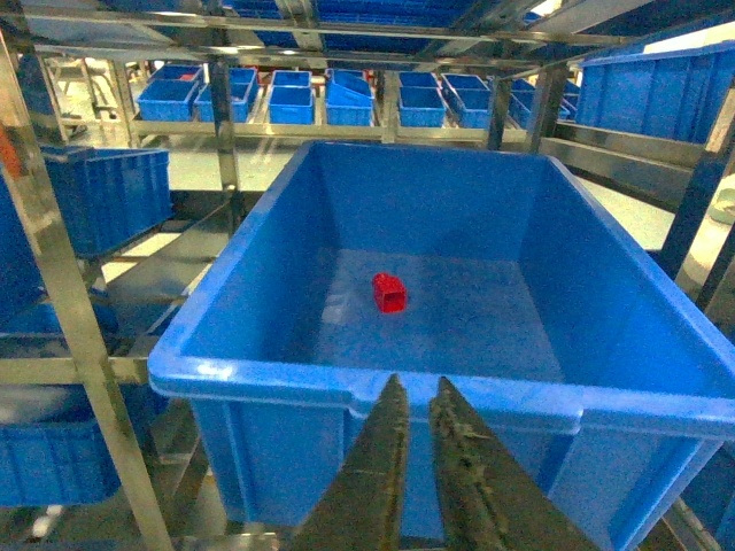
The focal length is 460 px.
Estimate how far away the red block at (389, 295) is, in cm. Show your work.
Physical size ≈ 5.3 cm
Edge pixels: (389, 274), (389, 312)
Size in pixels = 312 − 274 = 38 px
Distance from the camera = focal length × physical size / size in pixels = 460 × 5.3 / 38 = 64.2 cm
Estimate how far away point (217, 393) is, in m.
0.238
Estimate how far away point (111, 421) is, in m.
0.563
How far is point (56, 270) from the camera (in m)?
0.444
